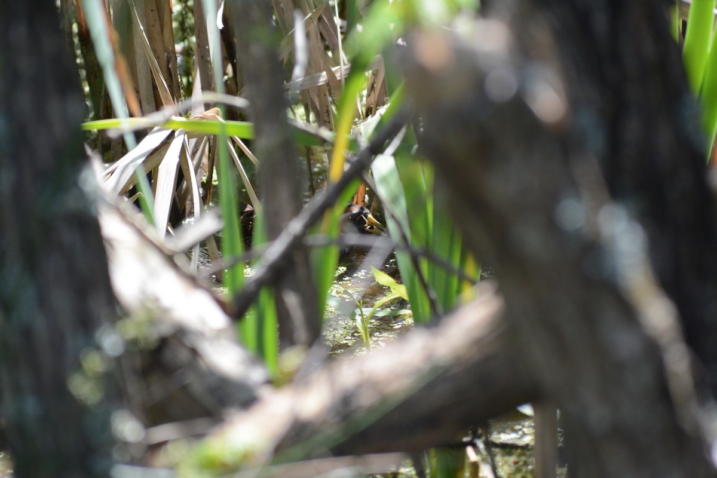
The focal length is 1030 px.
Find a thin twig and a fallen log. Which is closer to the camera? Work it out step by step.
Thin twig: at (312, 215), depth ≈ 142.7 cm
Fallen log: at (388, 394), depth ≈ 126.6 cm
Depths: 126.6 < 142.7
Closer to the camera: fallen log
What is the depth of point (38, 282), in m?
1.289
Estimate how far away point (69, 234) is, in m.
1.296
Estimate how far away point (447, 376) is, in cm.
126.7
